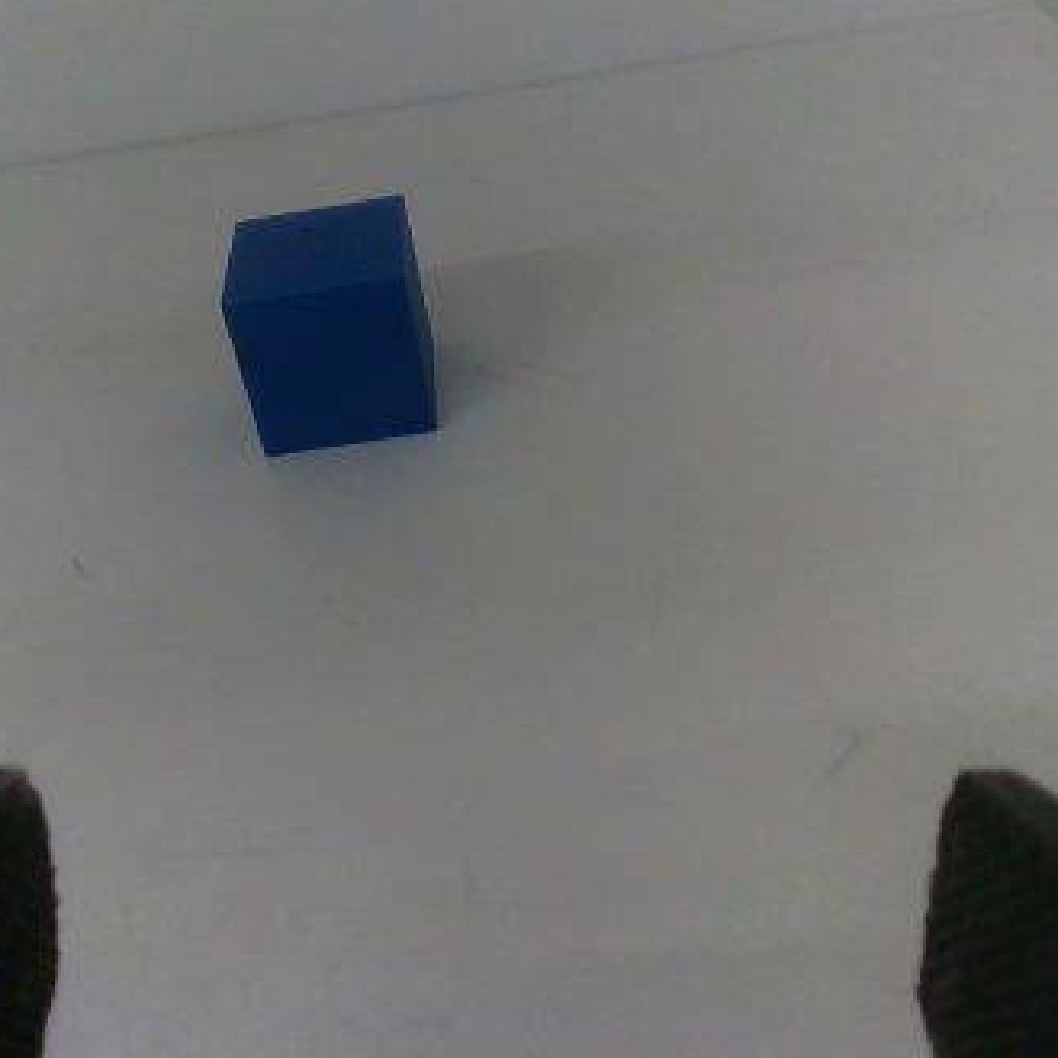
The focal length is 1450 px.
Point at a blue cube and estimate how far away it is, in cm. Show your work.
Location: (323, 303)
Endpoints: (308, 213), (346, 442)
Size in the image = √((346 − 308)² + (442 − 213)²) = 232 px
True size ≈ 6.9 cm
Distance = focal length × true size ÷ size in the image = 1450 × 6.9 ÷ 232 = 43.1 cm
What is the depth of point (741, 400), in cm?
40.5
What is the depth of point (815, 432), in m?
0.387
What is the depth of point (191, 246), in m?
0.555
